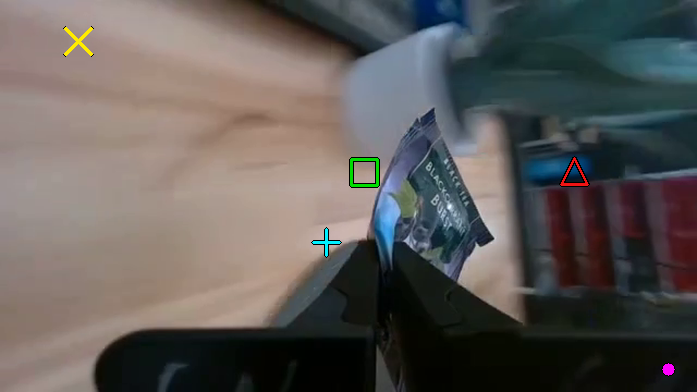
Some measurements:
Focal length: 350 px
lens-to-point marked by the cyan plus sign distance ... 24cm
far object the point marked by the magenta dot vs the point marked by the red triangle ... The point marked by the red triangle
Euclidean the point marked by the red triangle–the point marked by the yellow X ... 448cm
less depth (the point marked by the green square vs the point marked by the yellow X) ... The point marked by the yellow X
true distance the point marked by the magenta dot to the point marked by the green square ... 25cm
